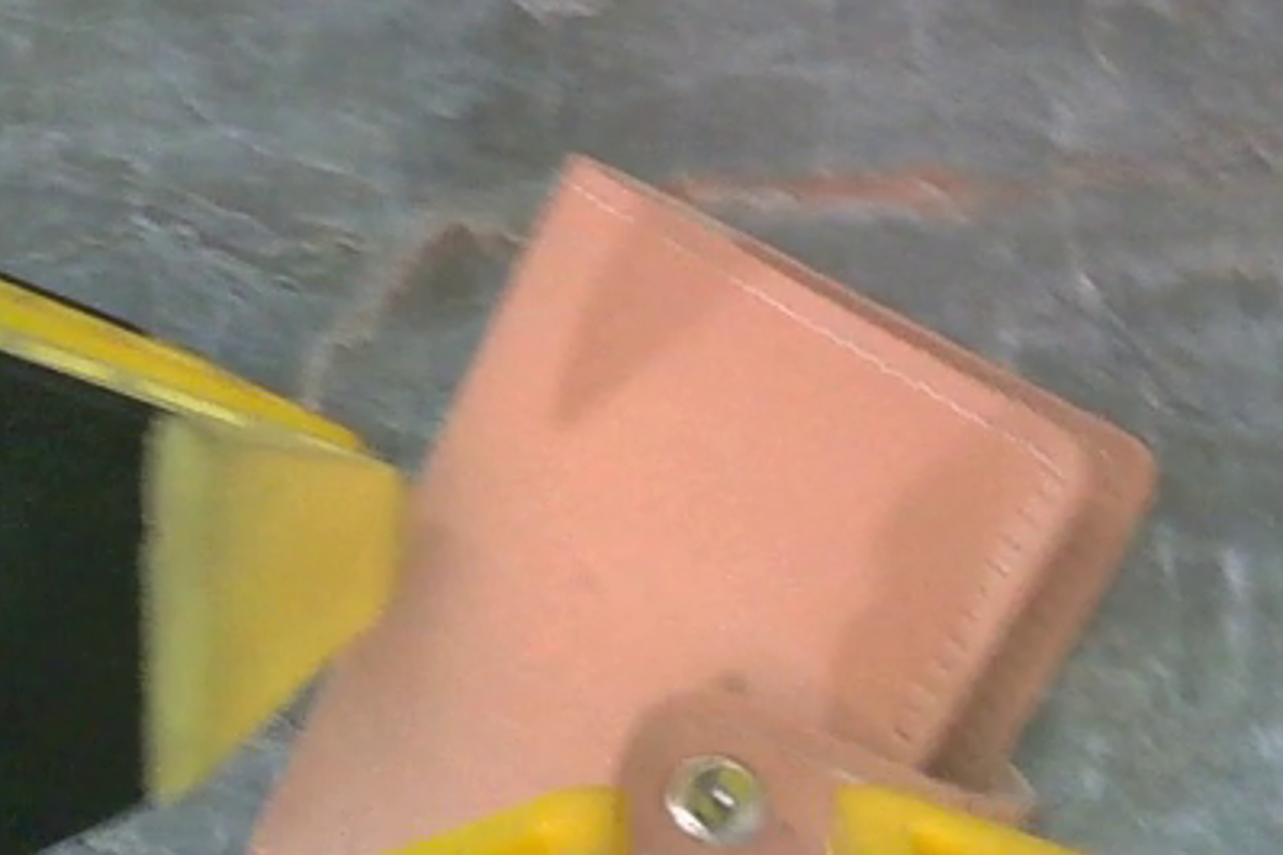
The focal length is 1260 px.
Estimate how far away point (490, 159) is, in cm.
17.5
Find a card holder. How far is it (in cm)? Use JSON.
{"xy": [754, 548], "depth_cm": 14.0}
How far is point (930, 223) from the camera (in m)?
0.154
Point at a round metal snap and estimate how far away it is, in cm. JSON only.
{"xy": [718, 795], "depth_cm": 13.7}
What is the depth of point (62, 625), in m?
0.107
